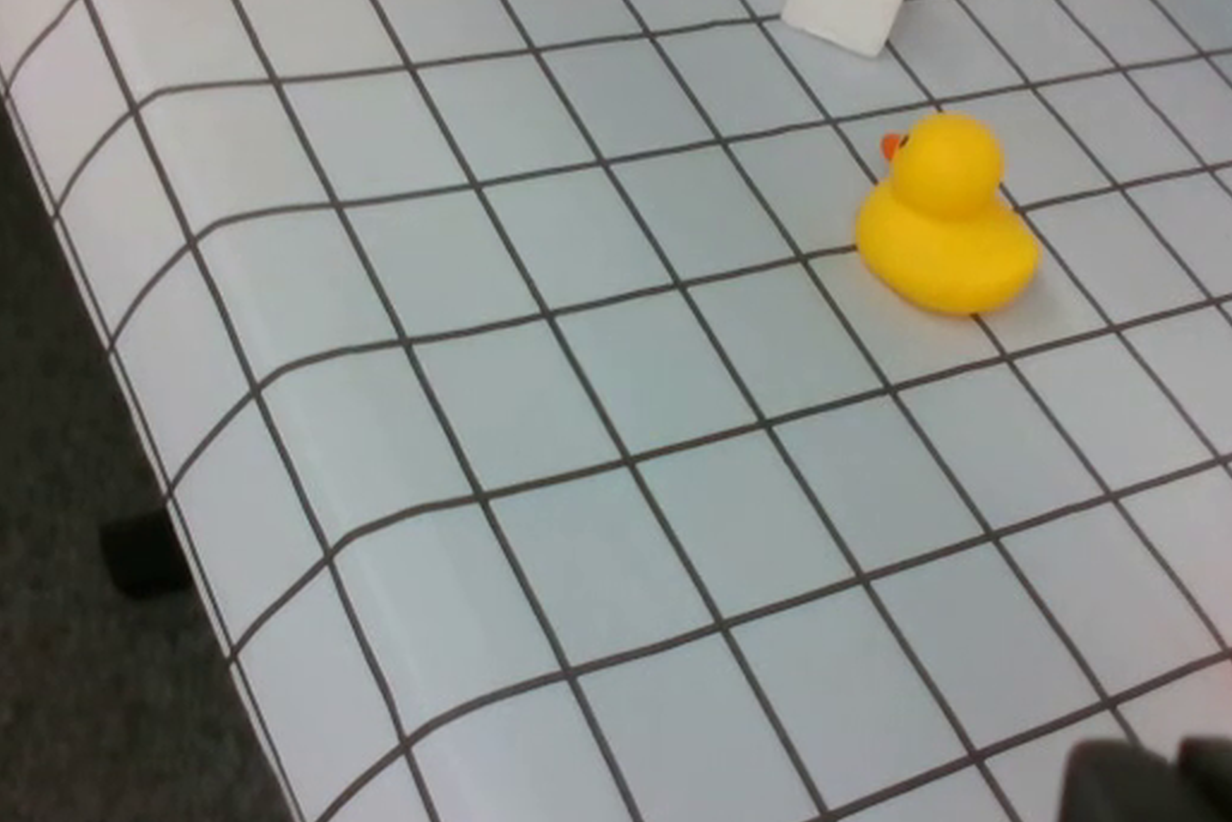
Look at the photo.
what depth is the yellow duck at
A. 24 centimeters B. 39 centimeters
B
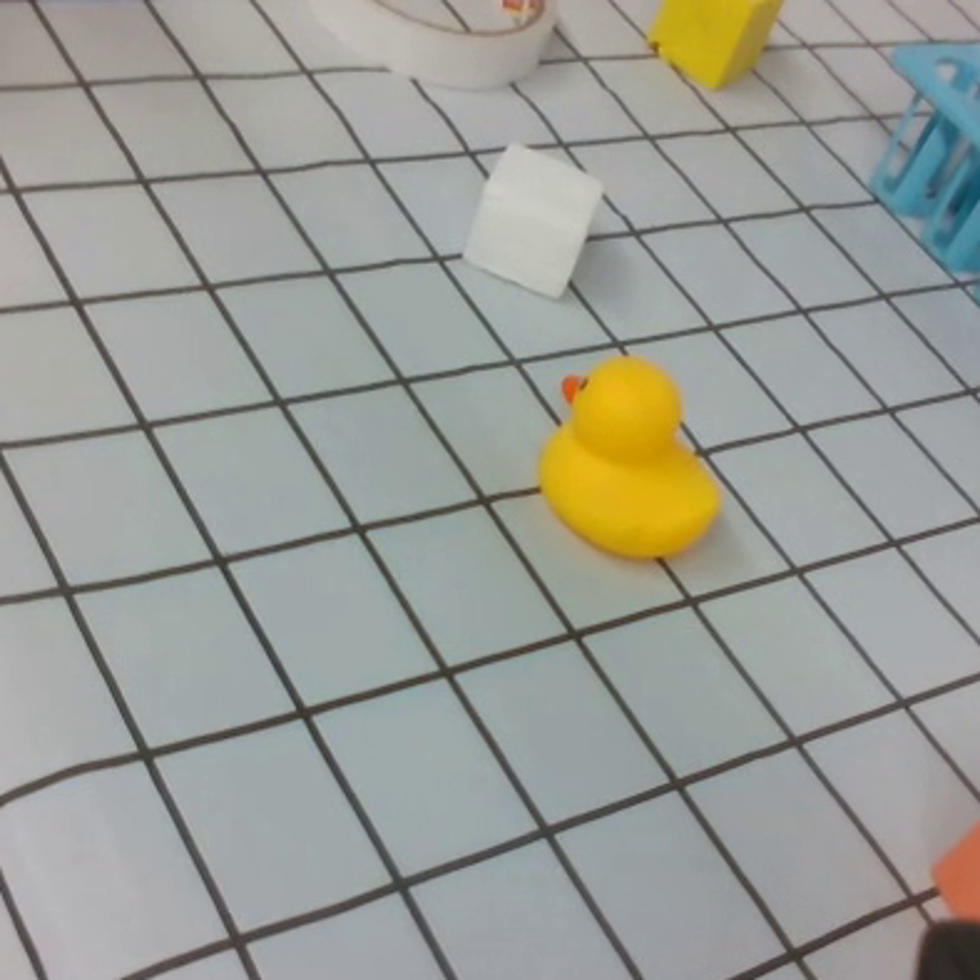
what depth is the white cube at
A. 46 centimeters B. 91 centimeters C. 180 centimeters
A
